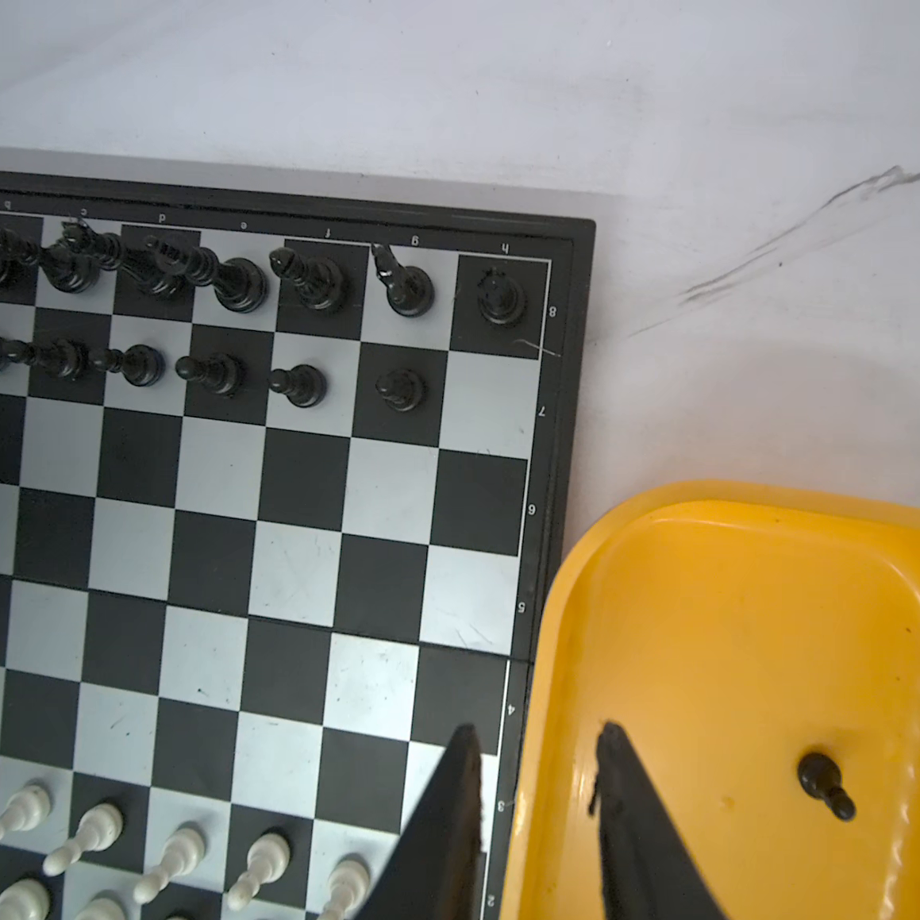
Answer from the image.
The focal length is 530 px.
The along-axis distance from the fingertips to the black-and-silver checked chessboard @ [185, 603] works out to 0.108 metres.
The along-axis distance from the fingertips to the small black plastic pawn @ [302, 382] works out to 0.131 metres.
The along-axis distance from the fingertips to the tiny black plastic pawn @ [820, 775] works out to 0.067 metres.
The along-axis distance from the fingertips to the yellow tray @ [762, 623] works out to 0.098 metres.
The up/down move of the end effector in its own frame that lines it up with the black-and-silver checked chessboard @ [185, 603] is 0.063 metres down.
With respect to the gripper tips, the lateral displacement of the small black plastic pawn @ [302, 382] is 0.085 metres to the left.
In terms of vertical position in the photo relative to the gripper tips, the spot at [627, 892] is further down.
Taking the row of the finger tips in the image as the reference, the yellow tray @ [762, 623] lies above it.
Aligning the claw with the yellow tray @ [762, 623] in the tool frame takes 0.093 metres to the right and 0.066 metres down.
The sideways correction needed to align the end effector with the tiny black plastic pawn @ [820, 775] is 0.111 metres to the right.
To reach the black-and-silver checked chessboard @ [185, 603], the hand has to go left.
